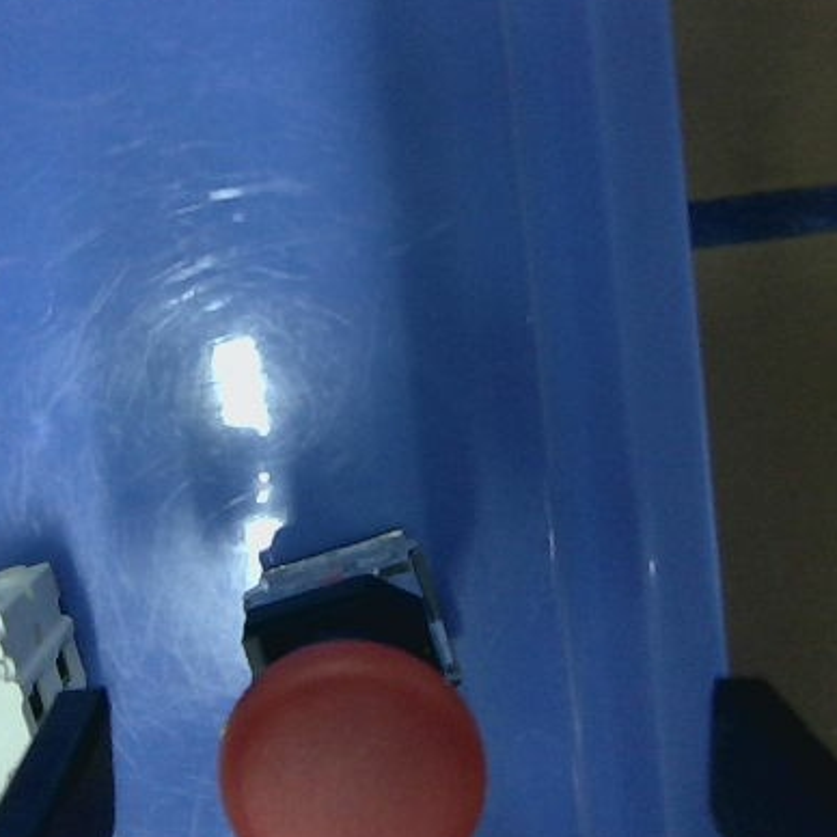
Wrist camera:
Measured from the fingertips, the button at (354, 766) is 0.8 inches away.
